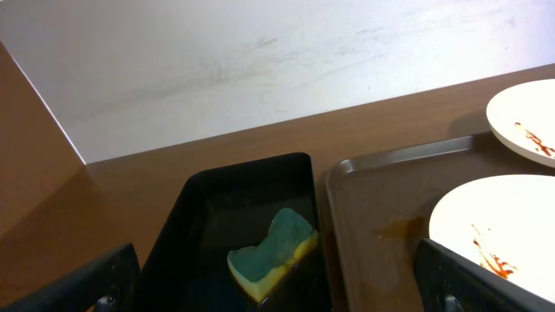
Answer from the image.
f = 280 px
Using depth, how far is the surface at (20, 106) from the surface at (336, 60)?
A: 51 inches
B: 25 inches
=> B
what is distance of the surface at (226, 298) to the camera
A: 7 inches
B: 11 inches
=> B
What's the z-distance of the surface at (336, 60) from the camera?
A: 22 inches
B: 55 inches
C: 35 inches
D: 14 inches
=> A
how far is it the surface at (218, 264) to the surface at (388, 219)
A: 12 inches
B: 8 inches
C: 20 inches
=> B
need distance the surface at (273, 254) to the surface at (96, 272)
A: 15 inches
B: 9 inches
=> B
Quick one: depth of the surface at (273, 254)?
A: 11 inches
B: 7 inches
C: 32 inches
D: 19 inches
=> A
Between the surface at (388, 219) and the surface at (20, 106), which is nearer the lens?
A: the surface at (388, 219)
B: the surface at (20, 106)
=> A
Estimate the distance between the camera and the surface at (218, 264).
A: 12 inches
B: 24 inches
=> A
